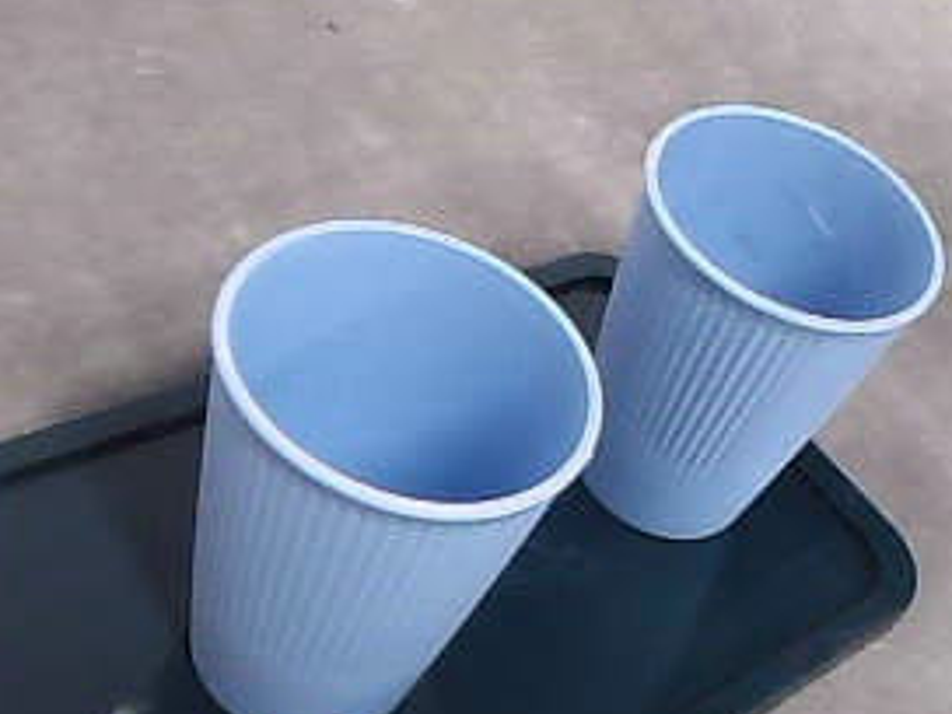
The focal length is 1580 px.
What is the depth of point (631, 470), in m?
0.454
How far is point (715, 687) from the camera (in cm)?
44.4
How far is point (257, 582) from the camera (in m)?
0.338
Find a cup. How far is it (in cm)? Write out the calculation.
Pixel: (782, 260)
Opposite edges: (632, 232), (829, 411)
Apparent size = √((829 − 632)² + (411 − 232)²) = 266 px
Physical size ≈ 7.2 cm
Distance from the camera = focal length × physical size ÷ apparent size = 1580 × 7.2 ÷ 266 = 42.8 cm
